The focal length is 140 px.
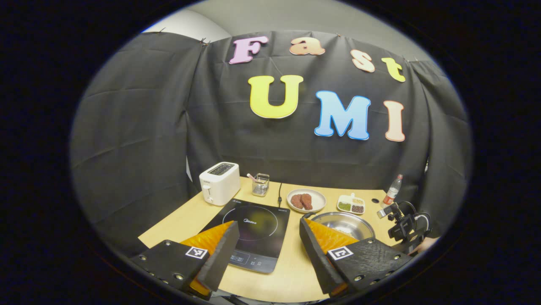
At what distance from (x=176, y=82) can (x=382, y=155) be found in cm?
164.2

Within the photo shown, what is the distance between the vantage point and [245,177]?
1.01m

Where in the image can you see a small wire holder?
(261,185)

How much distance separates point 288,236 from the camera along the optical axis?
1.418ft

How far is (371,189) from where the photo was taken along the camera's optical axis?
30.57 inches

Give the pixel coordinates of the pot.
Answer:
[344, 224]

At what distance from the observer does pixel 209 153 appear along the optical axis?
996 mm

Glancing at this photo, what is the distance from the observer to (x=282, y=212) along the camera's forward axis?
1.723ft

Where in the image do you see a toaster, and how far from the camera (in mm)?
(219, 183), 572 mm

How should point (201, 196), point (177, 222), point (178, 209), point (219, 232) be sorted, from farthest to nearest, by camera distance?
point (201, 196)
point (178, 209)
point (177, 222)
point (219, 232)

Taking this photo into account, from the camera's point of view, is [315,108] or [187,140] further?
[187,140]

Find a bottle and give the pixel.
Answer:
(393,190)

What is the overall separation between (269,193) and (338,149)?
1.757 feet

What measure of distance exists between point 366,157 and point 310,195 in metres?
0.49

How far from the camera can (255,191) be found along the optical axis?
2.416ft

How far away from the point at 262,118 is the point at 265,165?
14.27 inches

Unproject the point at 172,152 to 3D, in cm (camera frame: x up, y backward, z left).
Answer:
(2.2, -79.3, 71.3)

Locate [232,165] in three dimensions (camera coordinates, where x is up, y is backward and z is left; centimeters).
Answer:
(-6.5, -74.9, 21.9)

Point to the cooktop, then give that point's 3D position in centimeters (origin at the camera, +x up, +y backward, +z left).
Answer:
[253,233], at (-30.6, -39.5, 5.8)

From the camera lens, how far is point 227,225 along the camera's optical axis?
0.438 feet

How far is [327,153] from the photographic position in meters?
0.82

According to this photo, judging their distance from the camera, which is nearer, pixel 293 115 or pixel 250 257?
pixel 250 257
